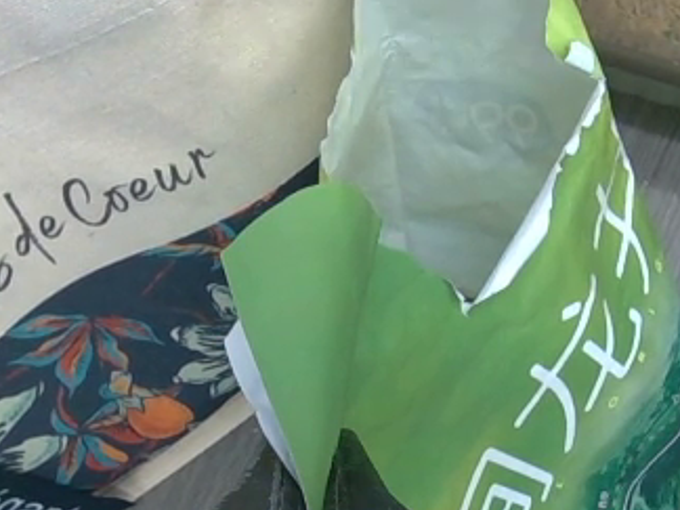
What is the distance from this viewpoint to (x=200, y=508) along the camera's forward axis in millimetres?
414

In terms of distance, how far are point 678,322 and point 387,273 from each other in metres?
0.129

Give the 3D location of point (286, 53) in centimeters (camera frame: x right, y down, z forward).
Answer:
(-1.5, -5.6, 23.8)

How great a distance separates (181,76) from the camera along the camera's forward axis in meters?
0.233

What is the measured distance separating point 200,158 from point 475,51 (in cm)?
10.1

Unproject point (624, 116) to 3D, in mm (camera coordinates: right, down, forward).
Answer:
(140, -67, 415)

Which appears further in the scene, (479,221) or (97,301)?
(97,301)

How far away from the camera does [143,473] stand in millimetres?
402

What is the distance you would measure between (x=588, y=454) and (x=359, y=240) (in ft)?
0.400

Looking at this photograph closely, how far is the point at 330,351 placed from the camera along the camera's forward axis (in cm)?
11.9

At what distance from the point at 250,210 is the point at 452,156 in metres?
0.107

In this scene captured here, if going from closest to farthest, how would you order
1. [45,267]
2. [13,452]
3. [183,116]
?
[183,116] < [45,267] < [13,452]

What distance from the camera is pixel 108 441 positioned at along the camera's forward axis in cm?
35.5

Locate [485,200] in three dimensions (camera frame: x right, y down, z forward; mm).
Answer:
(33, -12, 188)

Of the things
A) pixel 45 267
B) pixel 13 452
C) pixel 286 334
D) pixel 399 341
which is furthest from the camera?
pixel 13 452

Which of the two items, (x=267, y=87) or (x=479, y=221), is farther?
(x=267, y=87)

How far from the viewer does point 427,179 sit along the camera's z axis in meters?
0.191

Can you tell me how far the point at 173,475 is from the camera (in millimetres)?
422

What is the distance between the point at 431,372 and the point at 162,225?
144mm

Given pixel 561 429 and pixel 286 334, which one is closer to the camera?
pixel 286 334

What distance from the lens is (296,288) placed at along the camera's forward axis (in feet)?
0.395

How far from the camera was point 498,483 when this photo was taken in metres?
0.189

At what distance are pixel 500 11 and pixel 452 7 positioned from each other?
0.44 inches
